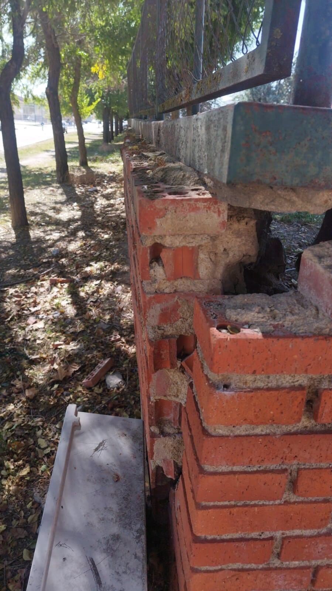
depth to point (242, 223) (cm) = 123.0
depth to the red brick seen at (246, 402) (cm) = 105.4
depth to point (256, 325) (cm) = 104.9
depth to point (93, 485) (cm) = 150.8
depth to point (192, 230) (cm) = 117.1
